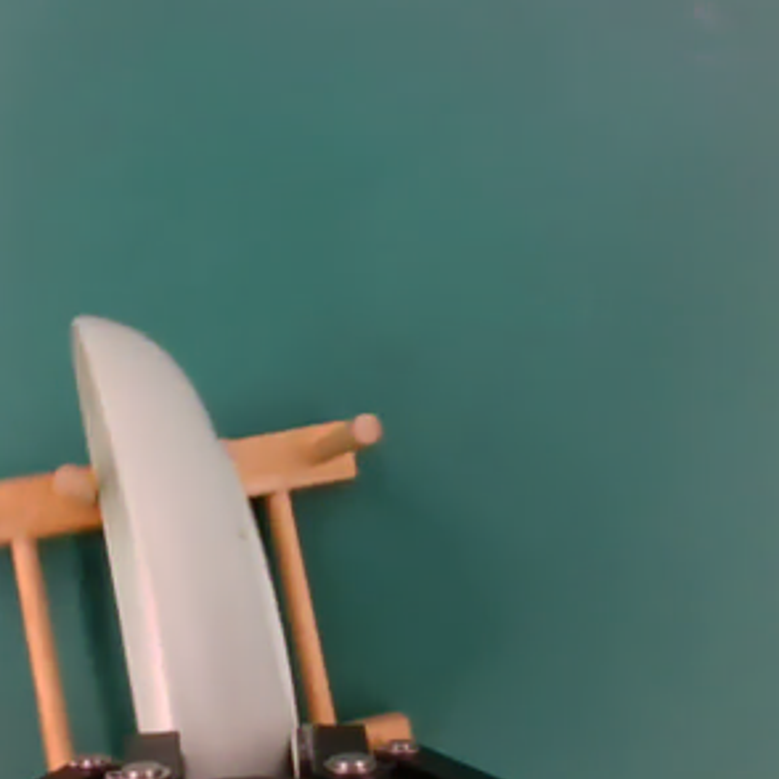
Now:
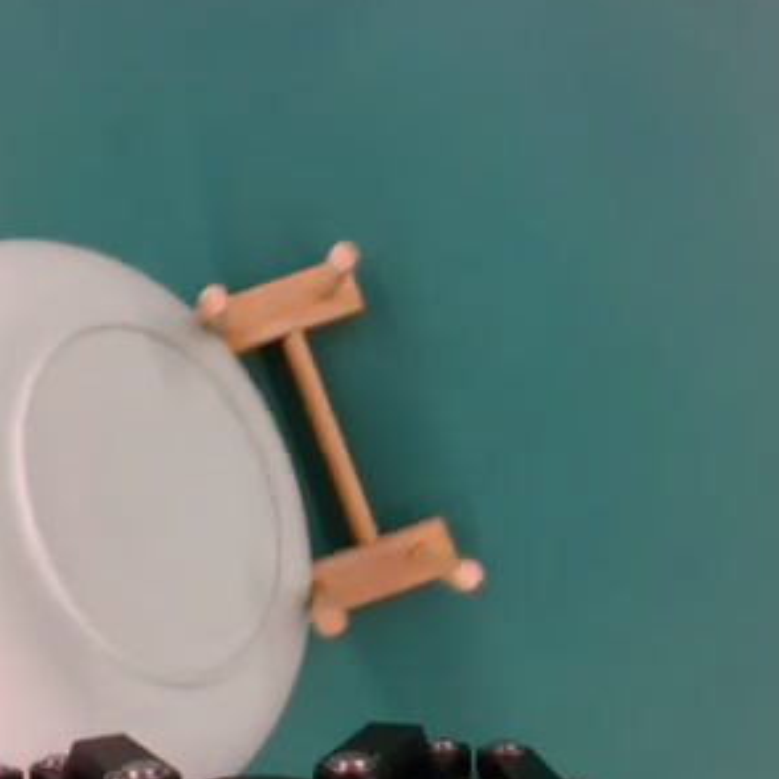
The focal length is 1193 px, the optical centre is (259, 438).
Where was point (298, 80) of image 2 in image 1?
[339, 234]
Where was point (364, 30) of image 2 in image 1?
[417, 197]
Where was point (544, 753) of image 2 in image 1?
out of view
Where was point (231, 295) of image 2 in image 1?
[223, 440]
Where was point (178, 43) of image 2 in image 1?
[225, 172]
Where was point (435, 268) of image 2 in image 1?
[441, 454]
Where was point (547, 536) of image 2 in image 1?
[503, 761]
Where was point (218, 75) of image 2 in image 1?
[259, 212]
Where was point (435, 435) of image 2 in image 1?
[406, 628]
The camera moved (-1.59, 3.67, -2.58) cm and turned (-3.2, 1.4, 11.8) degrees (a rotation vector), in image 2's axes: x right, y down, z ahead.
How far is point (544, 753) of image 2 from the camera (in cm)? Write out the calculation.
Same point in image 1: out of view, so can't triangulate
Depth by eye ≈ 49.3 cm
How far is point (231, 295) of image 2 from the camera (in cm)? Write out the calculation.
Same point in image 1: (223, 440)
Lens distortion: small
Without the rotation = (223, 440) rotated by (3.2, -1.4, -11.8) degrees = (188, 384)
Shift in y = 384 - 295 = 89 px
Pixels from centre = 384 - 438 = -54 px
Depth = (focal length * move down - pixels from centre * move ahead) / shift = (1193 * 3.67 - (-54) * (-2.58)) / 89 = (4378.31 - 139.32) / 89 = 4238.99 / 89 = 47.6 cm
